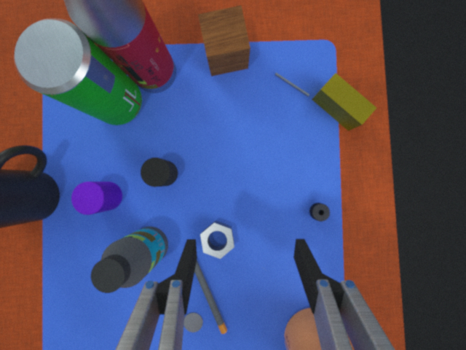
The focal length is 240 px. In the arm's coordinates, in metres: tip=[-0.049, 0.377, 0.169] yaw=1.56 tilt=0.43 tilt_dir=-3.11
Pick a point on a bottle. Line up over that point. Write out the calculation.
Bottle: pixel (129, 259)
Spot straight below the gripper: (241, 220)
Offset right in the image ≈ -0.109 m
Offset up in the image ≈ -0.024 m
Image right, in the arm's axes = (cos(yaw), sin(yaw)) = (cos(1.56), sin(1.56)) = (0.011, 1.000)
Image up, in the arm's axes = (-sin(yaw), cos(yaw)) = (-1.000, 0.011)
Move = offset right × image right + offset up × image up = -0.109 × (0.011, 1.000) + (-0.024) × (-1.000, 0.011) = (0.023, -0.109) m
Goal = tip + move = (-0.049, 0.377) + (0.023, -0.109) = (-0.026, 0.268) m
Distance to move = √(0.023² + (-0.109)²) = 0.111 m
Lined up already (within 0.02 m)? 0.111 ≥ 0.02, so no
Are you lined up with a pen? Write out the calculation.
Pen: pixel (210, 299)
Spot straight below the gripper: (241, 220)
Offset right in the image ≈ -0.041 m
Offset up in the image ≈ -0.098 m
Image right, in the arm's axes = (cos(yaw), sin(yaw)) = (cos(1.56), sin(1.56)) = (0.011, 1.000)
Image up, in the arm's axes = (-sin(yaw), cos(yaw)) = (-1.000, 0.011)
Move = offset right × image right + offset up × image up = -0.041 × (0.011, 1.000) + (-0.098) × (-1.000, 0.011) = (0.098, -0.042) m
Goal = tip + move = (-0.049, 0.377) + (0.098, -0.042) = (0.049, 0.335) m
Distance to move = √(0.098² + (-0.042)²) = 0.107 m
Lined up (within 0.02 m)? 0.107 ≥ 0.02, so no
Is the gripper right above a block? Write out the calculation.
Block: pixel (344, 103)
Spot straight below the gripper: (241, 220)
Offset right in the image ≈ 0.119 m
Offset up in the image ≈ 0.142 m
Image right, in the arm's axes = (cos(yaw), sin(yaw)) = (cos(1.56), sin(1.56)) = (0.011, 1.000)
Image up, in the arm's axes = (-sin(yaw), cos(yaw)) = (-1.000, 0.011)
Move = offset right × image right + offset up × image up = 0.119 × (0.011, 1.000) + 0.142 × (-1.000, 0.011) = (-0.141, 0.121) m
Goal = tip + move = (-0.049, 0.377) + (-0.141, 0.121) = (-0.190, 0.498) m
Distance to move = √((-0.141)² + 0.121²) = 0.186 m
Lined up (within 0.02 m)? 0.186 ≥ 0.02, so no
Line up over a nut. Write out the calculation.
Nut: pixel (212, 248)
Spot straight below the gripper: (241, 220)
Offset right in the image ≈ -0.037 m
Offset up in the image ≈ -0.033 m
Image right, in the arm's axes = (cos(yaw), sin(yaw)) = (cos(1.56), sin(1.56)) = (0.011, 1.000)
Image up, in the arm's axes = (-sin(yaw), cos(yaw)) = (-1.000, 0.011)
Move = offset right × image right + offset up × image up = -0.037 × (0.011, 1.000) + (-0.033) × (-1.000, 0.011) = (0.033, -0.037) m
Goal = tip + move = (-0.049, 0.377) + (0.033, -0.037) = (-0.016, 0.340) m
Distance to move = √(0.033² + (-0.037)²) = 0.050 m
Lined up already (within 0.02 m)? 0.050 ≥ 0.02, so no
